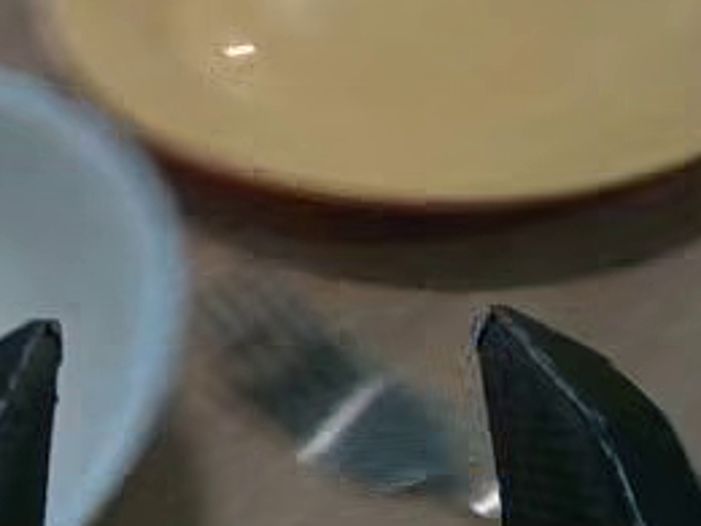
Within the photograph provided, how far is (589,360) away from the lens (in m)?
0.097

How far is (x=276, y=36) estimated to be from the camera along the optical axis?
30.1 cm

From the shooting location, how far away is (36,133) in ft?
0.713

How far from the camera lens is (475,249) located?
0.253 metres

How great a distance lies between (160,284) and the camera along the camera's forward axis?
0.612 feet

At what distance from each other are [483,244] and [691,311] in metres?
0.044

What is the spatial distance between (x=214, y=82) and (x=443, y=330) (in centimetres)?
9.1

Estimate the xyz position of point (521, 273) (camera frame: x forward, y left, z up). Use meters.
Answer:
(0.248, -0.036, -0.002)

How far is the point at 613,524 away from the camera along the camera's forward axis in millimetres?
81

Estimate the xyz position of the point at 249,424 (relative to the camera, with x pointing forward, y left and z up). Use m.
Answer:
(0.219, 0.020, -0.032)

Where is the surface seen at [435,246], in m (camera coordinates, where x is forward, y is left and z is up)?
(0.253, -0.018, 0.004)

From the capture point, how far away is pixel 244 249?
0.250 metres

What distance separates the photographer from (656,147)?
255 millimetres

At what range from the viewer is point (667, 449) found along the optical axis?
0.284 ft
